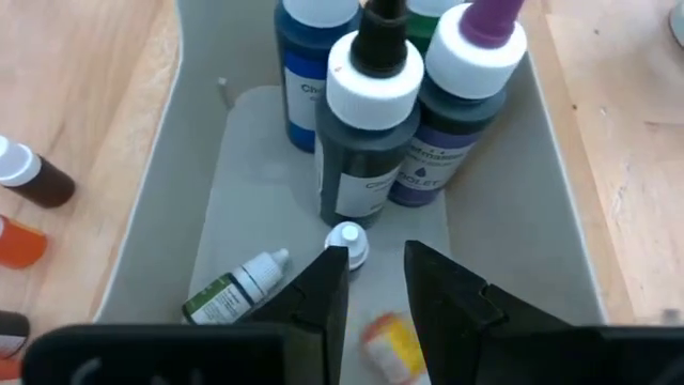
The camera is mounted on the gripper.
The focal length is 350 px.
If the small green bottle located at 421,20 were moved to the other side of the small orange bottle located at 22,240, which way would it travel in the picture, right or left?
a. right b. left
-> b.
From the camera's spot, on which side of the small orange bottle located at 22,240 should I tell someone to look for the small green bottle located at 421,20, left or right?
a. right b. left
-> a.
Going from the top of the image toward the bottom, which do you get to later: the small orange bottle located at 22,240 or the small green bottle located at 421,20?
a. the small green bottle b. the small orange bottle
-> b.
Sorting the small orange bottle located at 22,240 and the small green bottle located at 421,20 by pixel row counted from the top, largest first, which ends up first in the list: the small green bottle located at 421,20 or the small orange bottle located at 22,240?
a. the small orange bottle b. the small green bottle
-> a.
